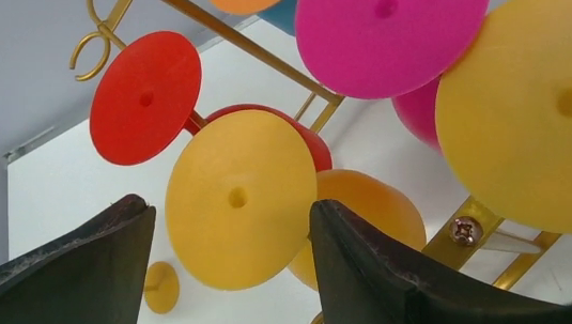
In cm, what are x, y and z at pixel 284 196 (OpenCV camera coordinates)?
(-0.1, 1.4, 18.6)

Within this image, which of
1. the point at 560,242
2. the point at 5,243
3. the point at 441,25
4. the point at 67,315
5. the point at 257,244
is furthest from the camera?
the point at 5,243

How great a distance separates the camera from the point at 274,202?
18.8 centimetres

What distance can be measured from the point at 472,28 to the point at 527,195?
0.06m

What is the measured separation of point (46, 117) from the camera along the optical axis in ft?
2.80

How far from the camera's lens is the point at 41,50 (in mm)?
647

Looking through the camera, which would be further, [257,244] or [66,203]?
[66,203]

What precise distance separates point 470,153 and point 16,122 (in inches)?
35.84

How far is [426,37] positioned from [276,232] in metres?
0.09

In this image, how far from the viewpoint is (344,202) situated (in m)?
0.25

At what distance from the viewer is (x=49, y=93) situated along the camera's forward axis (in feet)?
2.53

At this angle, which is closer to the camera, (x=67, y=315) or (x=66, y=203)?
(x=67, y=315)

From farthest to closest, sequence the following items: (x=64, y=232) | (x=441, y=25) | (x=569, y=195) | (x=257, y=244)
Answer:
(x=64, y=232)
(x=257, y=244)
(x=441, y=25)
(x=569, y=195)

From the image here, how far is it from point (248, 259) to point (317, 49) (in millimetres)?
89

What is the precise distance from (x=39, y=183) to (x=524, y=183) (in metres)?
0.93

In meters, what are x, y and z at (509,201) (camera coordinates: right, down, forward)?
(0.066, 0.012, 0.145)

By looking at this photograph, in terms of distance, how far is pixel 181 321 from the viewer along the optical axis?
641 mm

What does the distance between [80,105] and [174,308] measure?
0.43m

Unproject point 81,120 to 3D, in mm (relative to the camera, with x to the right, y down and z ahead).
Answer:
(-394, -80, 849)

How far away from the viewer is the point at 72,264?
0.08m

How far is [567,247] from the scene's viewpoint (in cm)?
43.0

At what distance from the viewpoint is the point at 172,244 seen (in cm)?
20.2

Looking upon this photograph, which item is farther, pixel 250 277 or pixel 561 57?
pixel 250 277
